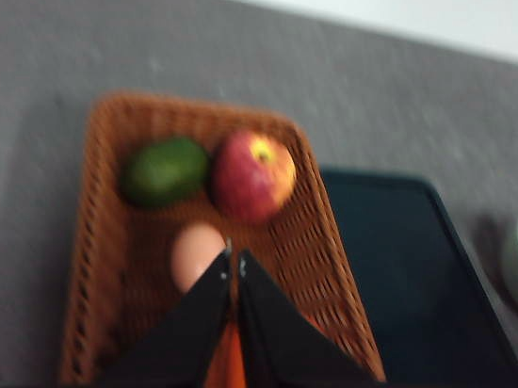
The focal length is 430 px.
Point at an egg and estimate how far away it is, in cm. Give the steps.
Position in the image: (194, 253)
Edge pixels: (172, 275), (213, 228)
Apparent size = sqrt((213 - 172)^2 + (275 - 228)^2) = 62 px
Physical size: about 4.8 cm
Distance = focal length * physical size / apparent size = 430 * 4.8 / 62 = 33.3 cm
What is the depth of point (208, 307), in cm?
9.3
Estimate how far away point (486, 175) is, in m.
0.571
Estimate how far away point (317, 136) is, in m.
0.514
